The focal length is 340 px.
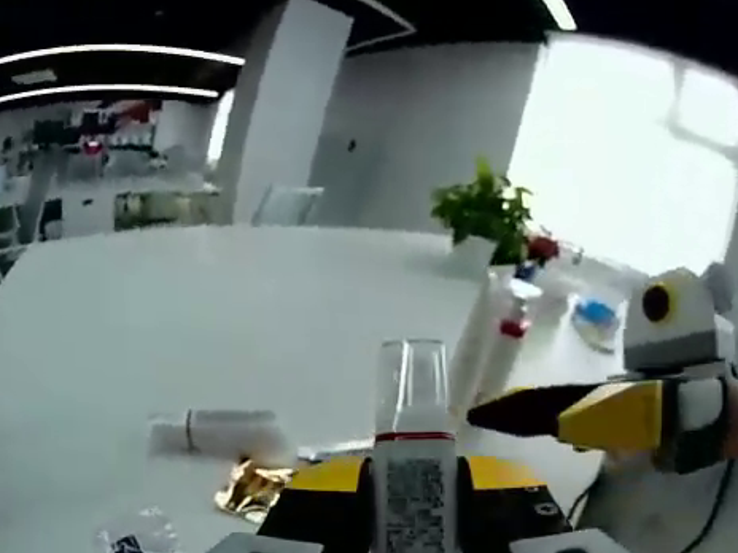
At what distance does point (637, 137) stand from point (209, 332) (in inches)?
105.93

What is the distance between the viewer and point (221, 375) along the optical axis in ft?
1.14

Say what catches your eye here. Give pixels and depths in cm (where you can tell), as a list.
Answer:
- gold sachet [250, 482]: 22.3 cm
- white tube [218, 429]: 24.3 cm
- potted plant [485, 208]: 103.4 cm
- clear packet [129, 542]
- white round table [145, 320]: 41.7 cm

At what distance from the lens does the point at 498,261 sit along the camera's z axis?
1.12 m

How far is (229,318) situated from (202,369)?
137 mm

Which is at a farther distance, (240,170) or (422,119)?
(422,119)

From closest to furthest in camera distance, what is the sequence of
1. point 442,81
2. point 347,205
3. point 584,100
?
point 584,100
point 442,81
point 347,205

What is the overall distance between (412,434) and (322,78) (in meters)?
3.11

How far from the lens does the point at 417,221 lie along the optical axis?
2.90 metres

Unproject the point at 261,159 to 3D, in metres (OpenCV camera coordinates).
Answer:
(-0.897, -0.978, 2.589)

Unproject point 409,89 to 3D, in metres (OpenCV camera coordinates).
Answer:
(0.334, -1.768, 2.813)

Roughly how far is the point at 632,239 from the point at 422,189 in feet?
5.76

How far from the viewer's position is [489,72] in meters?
2.36

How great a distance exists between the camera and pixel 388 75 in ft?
9.62

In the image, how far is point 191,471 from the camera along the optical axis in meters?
0.22

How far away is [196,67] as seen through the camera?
413.2 centimetres

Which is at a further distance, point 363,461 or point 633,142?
point 633,142

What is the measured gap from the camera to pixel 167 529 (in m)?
0.16
